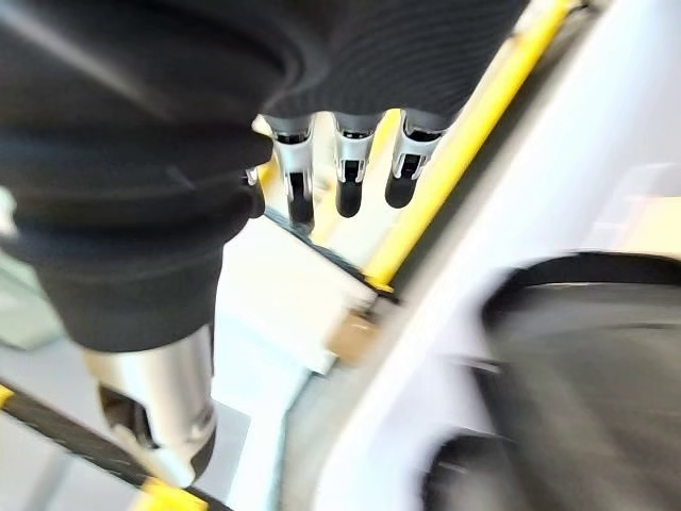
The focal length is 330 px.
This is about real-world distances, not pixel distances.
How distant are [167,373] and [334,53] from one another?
0.067 metres

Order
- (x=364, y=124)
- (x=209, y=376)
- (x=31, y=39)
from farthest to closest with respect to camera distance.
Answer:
(x=364, y=124) → (x=209, y=376) → (x=31, y=39)

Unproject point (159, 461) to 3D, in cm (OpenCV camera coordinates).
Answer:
(-3.9, 4.5, 7.9)

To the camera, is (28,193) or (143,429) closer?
(28,193)

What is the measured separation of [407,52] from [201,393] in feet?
0.267

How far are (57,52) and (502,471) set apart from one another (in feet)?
0.696

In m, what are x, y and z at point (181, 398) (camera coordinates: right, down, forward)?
(-0.030, 0.027, 0.071)

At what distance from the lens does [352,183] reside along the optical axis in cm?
16.4

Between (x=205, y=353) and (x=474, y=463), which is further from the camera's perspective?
(x=474, y=463)

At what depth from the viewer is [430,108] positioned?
0.081 metres

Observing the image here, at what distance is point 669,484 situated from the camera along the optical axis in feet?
0.371

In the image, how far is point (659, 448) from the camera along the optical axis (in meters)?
0.122

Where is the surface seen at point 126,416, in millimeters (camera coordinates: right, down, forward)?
(-41, 30, 70)

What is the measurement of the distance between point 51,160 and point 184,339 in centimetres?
3.5

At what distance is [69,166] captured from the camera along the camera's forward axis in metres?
0.045

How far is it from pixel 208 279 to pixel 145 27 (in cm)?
3.9

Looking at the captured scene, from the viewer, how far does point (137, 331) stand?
0.057 m

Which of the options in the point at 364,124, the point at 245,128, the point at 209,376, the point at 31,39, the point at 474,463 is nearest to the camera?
the point at 31,39

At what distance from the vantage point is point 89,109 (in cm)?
4.2

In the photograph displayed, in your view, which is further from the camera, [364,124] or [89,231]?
[364,124]

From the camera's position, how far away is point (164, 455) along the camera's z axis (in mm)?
78

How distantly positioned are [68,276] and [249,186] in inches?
1.30

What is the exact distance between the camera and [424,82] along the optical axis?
7.1 cm
